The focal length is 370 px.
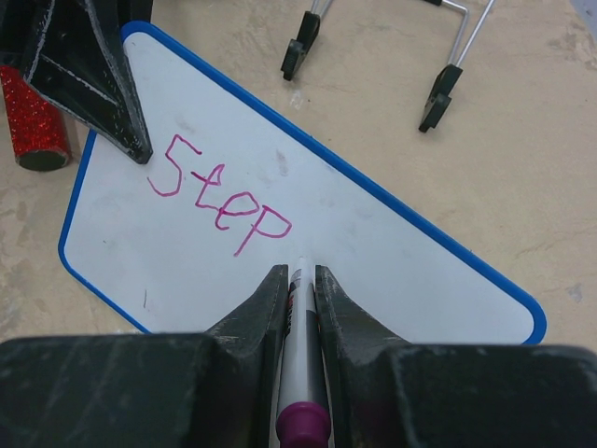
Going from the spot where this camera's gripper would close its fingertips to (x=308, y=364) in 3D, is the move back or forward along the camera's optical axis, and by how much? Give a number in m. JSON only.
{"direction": "back", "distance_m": 0.057}

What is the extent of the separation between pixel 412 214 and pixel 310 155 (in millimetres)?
66

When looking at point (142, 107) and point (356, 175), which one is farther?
point (142, 107)

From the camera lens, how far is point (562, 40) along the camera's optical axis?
1.349 ft

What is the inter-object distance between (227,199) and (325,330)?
161 mm

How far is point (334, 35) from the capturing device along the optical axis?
39.8 centimetres

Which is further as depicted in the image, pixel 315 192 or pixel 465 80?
pixel 465 80

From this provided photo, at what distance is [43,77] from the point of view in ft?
0.717

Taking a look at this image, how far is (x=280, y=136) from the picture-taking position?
0.212 m

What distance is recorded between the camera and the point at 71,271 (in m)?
0.295

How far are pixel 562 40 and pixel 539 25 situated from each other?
0.099 ft

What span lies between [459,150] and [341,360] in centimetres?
35.1

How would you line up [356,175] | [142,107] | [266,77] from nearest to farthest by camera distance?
1. [356,175]
2. [142,107]
3. [266,77]

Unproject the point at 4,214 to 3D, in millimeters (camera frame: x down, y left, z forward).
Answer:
(-14, 274, 329)

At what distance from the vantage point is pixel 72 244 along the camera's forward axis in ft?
0.934

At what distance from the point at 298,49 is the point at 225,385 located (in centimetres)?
36.3

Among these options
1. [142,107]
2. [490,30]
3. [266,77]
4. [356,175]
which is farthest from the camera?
[490,30]

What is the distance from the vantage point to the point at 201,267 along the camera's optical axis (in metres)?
0.257

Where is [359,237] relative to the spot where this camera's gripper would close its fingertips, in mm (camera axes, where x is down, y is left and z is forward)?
(-13, -33, 64)

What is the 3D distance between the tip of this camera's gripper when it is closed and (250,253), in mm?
98

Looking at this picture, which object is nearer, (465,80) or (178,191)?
(178,191)

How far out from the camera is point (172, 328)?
280 millimetres

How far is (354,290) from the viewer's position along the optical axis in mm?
224

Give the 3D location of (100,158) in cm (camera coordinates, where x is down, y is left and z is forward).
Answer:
(-5.0, 14.3, 25.4)

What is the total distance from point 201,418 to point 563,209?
0.418 metres

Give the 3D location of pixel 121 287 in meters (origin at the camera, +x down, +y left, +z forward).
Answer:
(0.044, 0.143, 0.284)

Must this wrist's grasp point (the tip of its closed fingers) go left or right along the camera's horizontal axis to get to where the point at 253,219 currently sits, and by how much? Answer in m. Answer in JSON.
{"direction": "left", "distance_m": 0.032}
